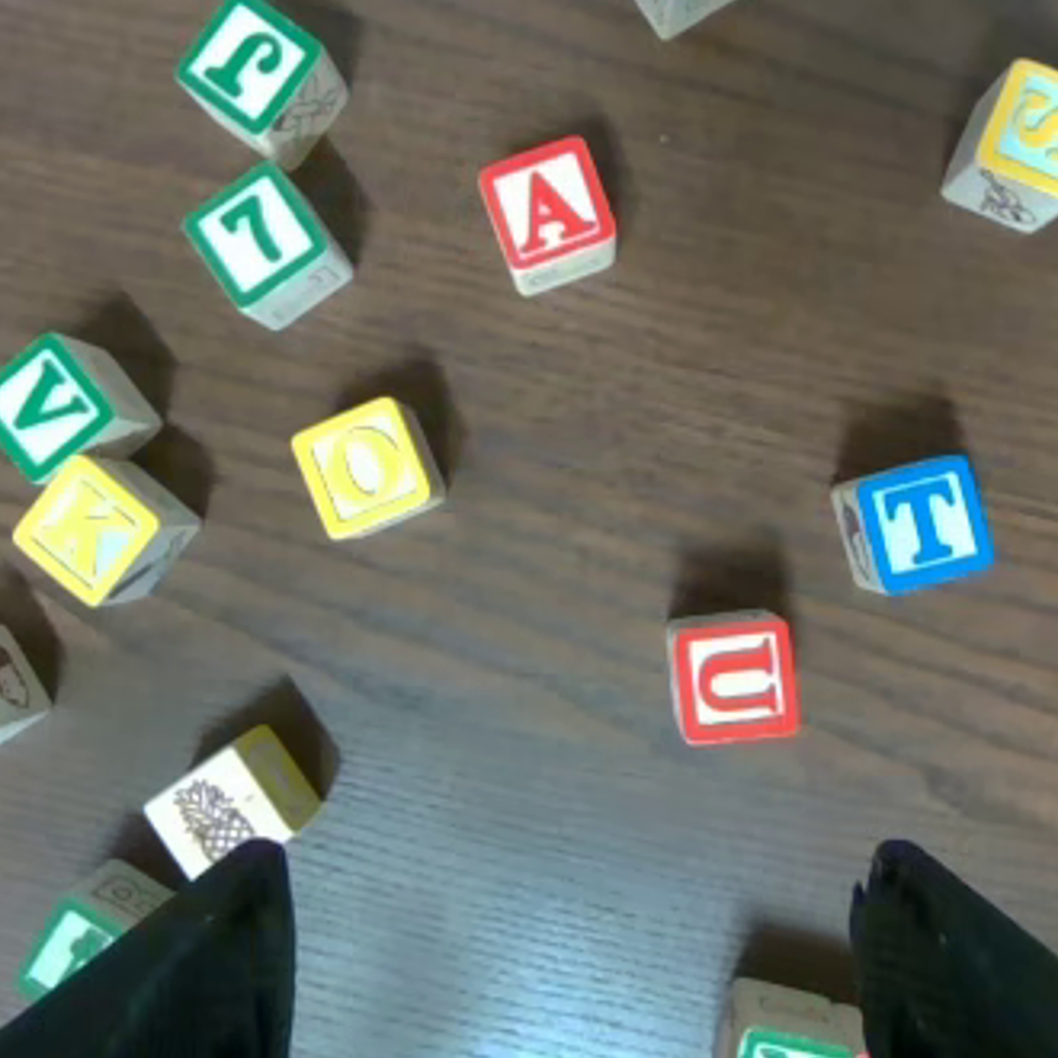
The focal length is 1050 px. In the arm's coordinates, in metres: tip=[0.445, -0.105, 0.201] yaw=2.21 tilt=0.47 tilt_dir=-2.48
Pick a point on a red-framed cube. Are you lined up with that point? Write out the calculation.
Red-framed cube: pixel (540, 190)
Going straight down, the gripper lands at: (566, 662)
Gap right in the image ≈ -0.009 m
Gap up in the image ≈ 0.126 m
Image right, in the arm's axes = (cos(yaw), sin(yaw)) = (cos(2.21), sin(2.21)) = (-0.597, 0.803)
Image up, in the arm's axes = (-sin(yaw), cos(yaw)) = (-0.803, -0.597)
Move = gap right × image right + gap up × image up = -0.009 × (-0.597, 0.803) + 0.126 × (-0.803, -0.597) = (-0.096, -0.082) m
Target = tip + move = (0.445, -0.105) + (-0.096, -0.082) = (0.349, -0.187) m
Distance to move = √((-0.096)² + (-0.082)²) = 0.126 m
Lined up (within 0.02 m)? 0.126 ≥ 0.02, so no
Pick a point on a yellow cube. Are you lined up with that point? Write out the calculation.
Yellow cube: pixel (370, 469)
Going straight down, the gripper lands at: (566, 662)
Gap right in the image ≈ -0.053 m
Gap up in the image ≈ 0.053 m
Image right, in the arm's axes = (cos(yaw), sin(yaw)) = (cos(2.21), sin(2.21)) = (-0.597, 0.803)
Image up, in the arm's axes = (-sin(yaw), cos(yaw)) = (-0.803, -0.597)
Move = gap right × image right + gap up × image up = -0.053 × (-0.597, 0.803) + 0.053 × (-0.803, -0.597) = (-0.011, -0.074) m
Target = tip + move = (0.445, -0.105) + (-0.011, -0.074) = (0.434, -0.179) m
Distance to move = √((-0.011)² + (-0.074)²) = 0.075 m
Lined up (within 0.02 m)? 0.075 ≥ 0.02, so no
